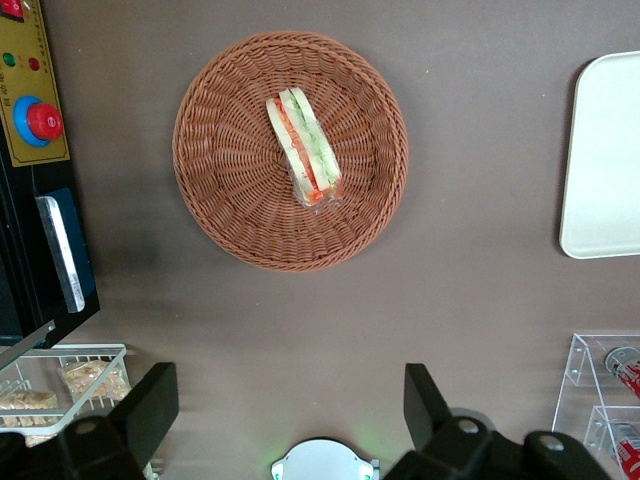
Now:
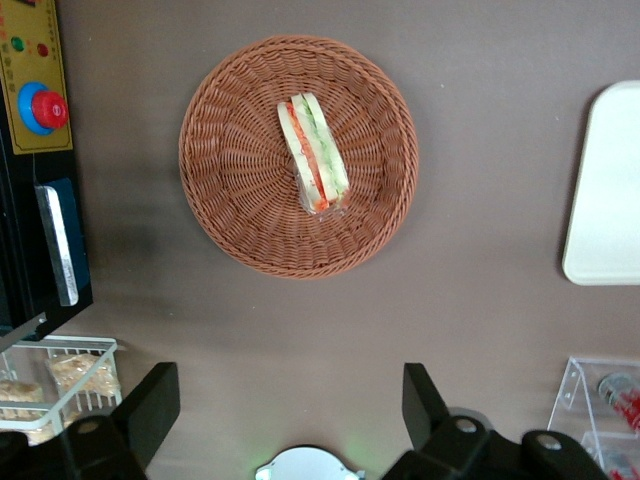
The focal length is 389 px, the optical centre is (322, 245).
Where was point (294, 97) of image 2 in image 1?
[282, 93]
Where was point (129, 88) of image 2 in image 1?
[120, 95]
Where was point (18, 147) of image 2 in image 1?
[16, 160]
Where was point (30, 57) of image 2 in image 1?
[22, 71]
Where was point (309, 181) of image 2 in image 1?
[301, 173]
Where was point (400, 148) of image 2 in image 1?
[389, 135]
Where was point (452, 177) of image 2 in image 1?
[444, 161]
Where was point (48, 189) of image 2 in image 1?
[48, 199]
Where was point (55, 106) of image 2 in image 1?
[50, 118]
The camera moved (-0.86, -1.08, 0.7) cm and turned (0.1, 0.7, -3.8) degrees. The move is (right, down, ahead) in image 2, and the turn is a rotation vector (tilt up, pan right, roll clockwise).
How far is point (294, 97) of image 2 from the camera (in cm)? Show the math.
Same point in image 1: (282, 93)
Lens distortion: small
Without the rotation = (282, 93) rotated by (-0.1, -0.7, 3.8) degrees = (287, 91)
Parallax in x = 287 - 294 = -7 px, too small to triangulate
Estimated depth ≈ 45.9 cm
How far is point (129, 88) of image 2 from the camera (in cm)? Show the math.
Same point in image 1: (120, 95)
Lens distortion: small
Without the rotation = (120, 95) rotated by (-0.1, -0.7, 3.8) degrees = (125, 82)
Parallax in y = 82 - 88 = -6 px, too small to triangulate
Estimated depth ≈ 50.3 cm
